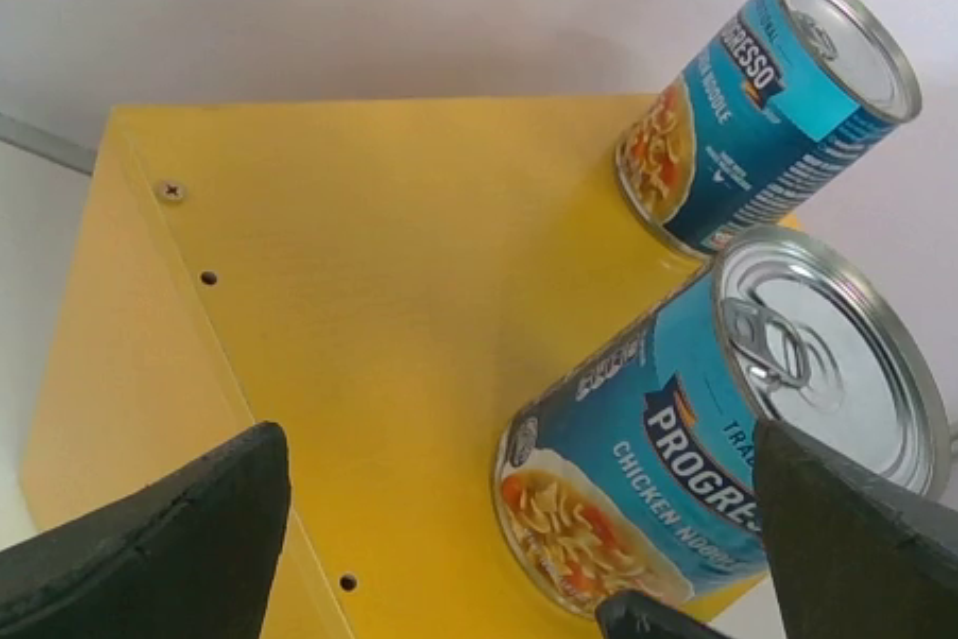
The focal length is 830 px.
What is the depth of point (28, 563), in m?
0.086
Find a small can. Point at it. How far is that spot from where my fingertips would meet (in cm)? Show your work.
Where the fingertips would meet: pixel (518, 446), depth ~ 14.9 cm
Small can: pixel (801, 85), depth ~ 32.3 cm
Ahead = object depth - fingertip depth = 32.3 - 14.9 = 17.4 cm
Right of the fingertips ~ 10.8 cm
Down from the fingertips ~ -12.0 cm
Straight-line distance = sqrt(ahead**2 + right**2 + down**2) = sqrt(17.4**2 + 10.8**2 + (-12.0)**2) = 23.7 cm
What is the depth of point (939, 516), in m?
0.099
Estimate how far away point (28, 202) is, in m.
0.605
